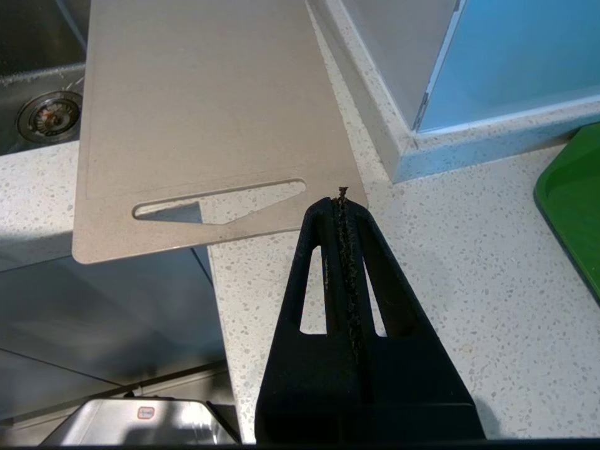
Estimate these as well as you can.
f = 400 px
Operator: Can you see whether pixel 202,432 or pixel 93,123 is farther from the camera?
Robot: pixel 202,432
Operator: Check whether the distance from the camera to pixel 190,212 exceeds 30 in.
Robot: nope
Operator: The cutting board at pixel 197,106 — depth? Don't guess: give N/A if it isn't shown.
Robot: 15.8 in
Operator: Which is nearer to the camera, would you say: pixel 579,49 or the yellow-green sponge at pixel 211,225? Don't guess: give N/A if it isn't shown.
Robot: N/A
